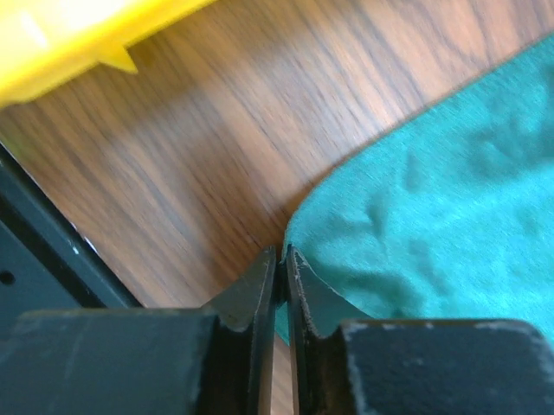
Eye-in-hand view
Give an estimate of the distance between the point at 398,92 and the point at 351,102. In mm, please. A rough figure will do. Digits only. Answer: 20
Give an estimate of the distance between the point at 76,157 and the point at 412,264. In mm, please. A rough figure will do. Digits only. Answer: 152
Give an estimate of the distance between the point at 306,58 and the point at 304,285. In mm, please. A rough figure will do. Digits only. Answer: 87
